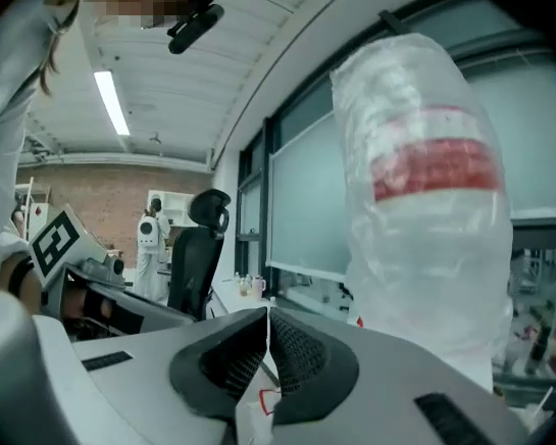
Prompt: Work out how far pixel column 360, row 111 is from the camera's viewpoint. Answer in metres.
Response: 0.191 m

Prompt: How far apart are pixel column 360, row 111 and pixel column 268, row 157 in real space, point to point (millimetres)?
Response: 1686 mm

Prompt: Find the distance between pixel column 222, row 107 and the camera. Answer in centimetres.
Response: 188.8 cm

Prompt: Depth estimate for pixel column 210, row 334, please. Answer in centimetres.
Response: 6.3 cm

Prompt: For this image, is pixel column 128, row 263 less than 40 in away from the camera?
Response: nope

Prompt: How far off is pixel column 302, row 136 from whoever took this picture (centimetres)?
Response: 129.6 cm

